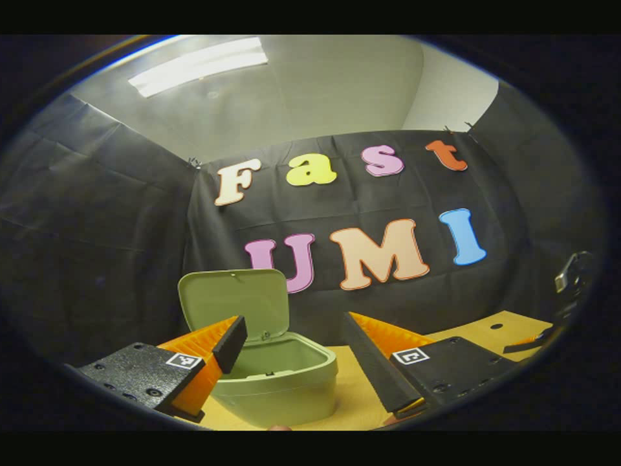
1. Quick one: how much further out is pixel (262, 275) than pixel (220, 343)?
It's 11.1 inches farther away.
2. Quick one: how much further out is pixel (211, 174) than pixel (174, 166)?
It's 7.2 inches farther away.
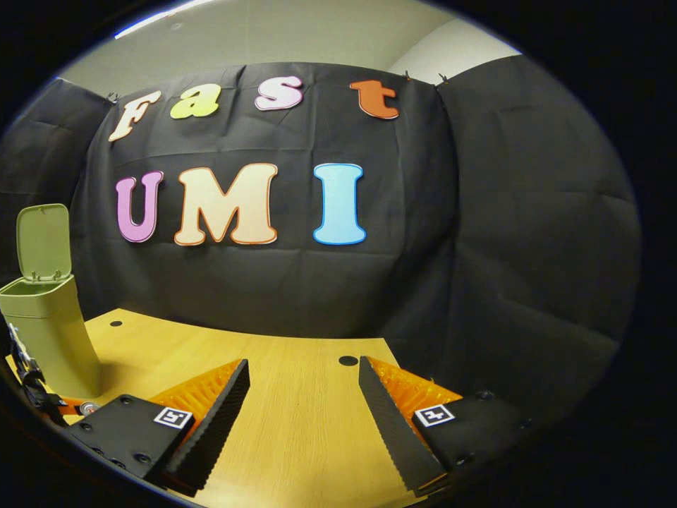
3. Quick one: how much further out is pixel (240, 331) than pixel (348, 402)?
It's 12.5 inches farther away.
